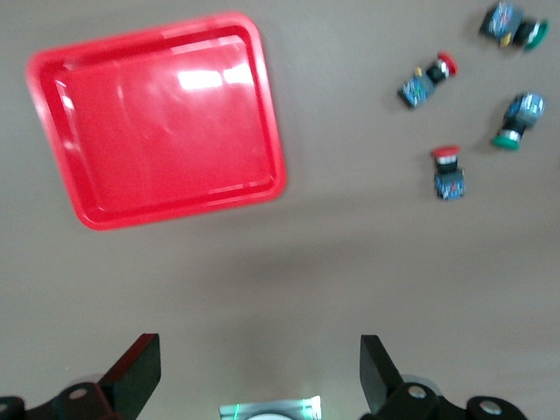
Seen from the camera, the red tray seen at (157, 122) lies at a depth of 515 mm.
In this image, the depth of the spot at pixel (77, 54) is roughly 463 mm.
From where the picture was taken, the spot at pixel (87, 23) is about 482 mm away.
The spot at pixel (28, 160) appears at a camera distance of 532 mm.
The photo places the spot at pixel (222, 84) at a depth of 503 mm.
Comparing the spot at pixel (289, 50) with the spot at pixel (345, 308), the nearer to the camera is the spot at pixel (289, 50).
